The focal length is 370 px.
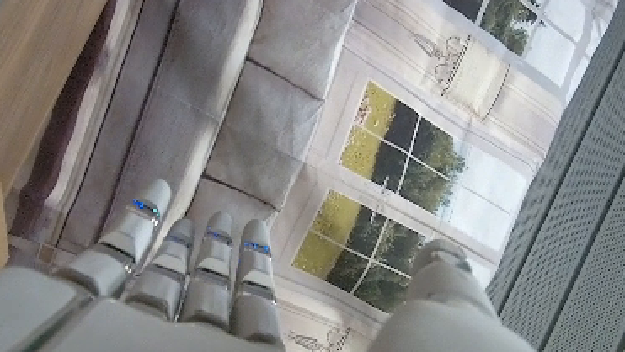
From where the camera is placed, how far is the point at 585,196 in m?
1.537

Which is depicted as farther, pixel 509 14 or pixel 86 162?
pixel 509 14

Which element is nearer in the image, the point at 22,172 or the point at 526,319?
the point at 22,172

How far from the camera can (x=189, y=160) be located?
24.58 inches

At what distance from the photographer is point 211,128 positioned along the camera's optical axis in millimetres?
632

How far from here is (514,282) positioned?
1535mm

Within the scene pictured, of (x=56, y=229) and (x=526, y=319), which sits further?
(x=526, y=319)

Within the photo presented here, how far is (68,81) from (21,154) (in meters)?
0.124

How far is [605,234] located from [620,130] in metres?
0.414

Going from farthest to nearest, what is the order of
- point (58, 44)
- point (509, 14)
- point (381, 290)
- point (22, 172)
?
point (509, 14), point (381, 290), point (22, 172), point (58, 44)

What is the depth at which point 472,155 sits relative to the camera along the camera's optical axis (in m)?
0.808

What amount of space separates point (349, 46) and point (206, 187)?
340 mm

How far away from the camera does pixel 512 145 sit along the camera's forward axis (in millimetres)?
852

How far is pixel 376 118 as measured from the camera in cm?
72.0

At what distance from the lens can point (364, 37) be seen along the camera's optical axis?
722mm

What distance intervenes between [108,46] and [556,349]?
1535 millimetres

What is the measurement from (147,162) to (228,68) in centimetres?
19.2

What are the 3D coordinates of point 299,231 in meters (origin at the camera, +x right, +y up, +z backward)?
(-0.028, -0.097, -0.688)

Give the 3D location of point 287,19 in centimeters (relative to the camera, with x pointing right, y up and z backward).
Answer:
(-4.7, 23.2, -65.7)

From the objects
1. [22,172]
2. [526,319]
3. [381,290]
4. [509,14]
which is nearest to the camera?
[22,172]

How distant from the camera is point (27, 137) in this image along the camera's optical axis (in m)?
0.476

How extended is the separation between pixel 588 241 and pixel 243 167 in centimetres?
136.8

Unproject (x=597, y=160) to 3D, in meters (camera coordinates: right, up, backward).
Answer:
(1.070, 0.036, -1.584)
